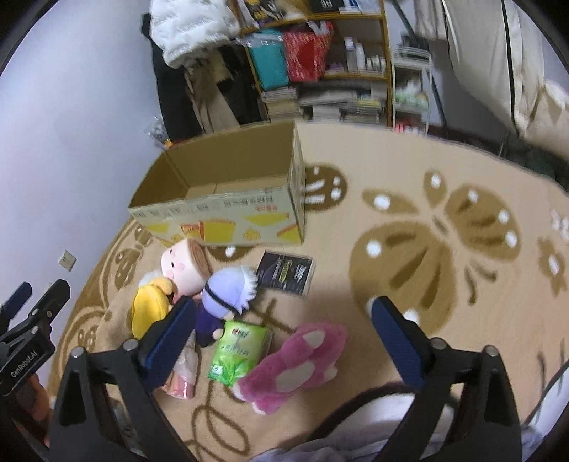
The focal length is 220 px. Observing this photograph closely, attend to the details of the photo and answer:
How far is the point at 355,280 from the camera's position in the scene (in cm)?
25.5

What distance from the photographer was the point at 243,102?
1.09m

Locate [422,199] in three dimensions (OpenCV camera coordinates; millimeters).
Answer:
(219, -57, 297)

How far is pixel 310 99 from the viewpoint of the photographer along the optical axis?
3.254 feet

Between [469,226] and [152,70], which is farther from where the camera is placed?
[152,70]

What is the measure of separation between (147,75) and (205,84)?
16.60 inches

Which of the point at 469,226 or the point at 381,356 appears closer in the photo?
the point at 381,356

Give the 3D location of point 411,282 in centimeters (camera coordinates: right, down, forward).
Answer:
(15.6, 5.8, 23.4)

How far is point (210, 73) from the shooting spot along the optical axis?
0.87 metres

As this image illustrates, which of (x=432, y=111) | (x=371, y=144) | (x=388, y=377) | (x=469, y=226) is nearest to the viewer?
(x=388, y=377)

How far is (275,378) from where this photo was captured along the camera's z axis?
166mm

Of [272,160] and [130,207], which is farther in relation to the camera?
[272,160]

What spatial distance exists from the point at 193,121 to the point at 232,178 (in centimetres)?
90.1

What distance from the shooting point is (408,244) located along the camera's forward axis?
26.2 cm

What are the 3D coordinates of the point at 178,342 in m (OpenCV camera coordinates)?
(-0.048, 0.048, 0.081)

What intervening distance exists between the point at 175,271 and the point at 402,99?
110.4cm

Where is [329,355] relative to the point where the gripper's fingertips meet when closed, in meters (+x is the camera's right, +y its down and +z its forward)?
(0.041, 0.078, 0.053)

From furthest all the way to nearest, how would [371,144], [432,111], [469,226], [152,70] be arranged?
[432,111] → [152,70] → [371,144] → [469,226]

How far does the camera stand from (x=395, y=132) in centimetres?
43.1

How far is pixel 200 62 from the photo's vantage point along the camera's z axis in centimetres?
79.0

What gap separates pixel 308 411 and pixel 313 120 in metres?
1.22

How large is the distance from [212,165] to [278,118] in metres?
0.91

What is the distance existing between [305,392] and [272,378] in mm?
60

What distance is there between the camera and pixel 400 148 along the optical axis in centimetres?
38.7

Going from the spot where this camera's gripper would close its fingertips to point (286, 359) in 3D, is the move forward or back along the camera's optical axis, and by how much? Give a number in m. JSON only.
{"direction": "forward", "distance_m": 0.043}

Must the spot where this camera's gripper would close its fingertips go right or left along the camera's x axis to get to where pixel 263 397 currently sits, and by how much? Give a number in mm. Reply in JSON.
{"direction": "left", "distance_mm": 21}

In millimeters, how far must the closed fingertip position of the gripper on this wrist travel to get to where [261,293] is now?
152
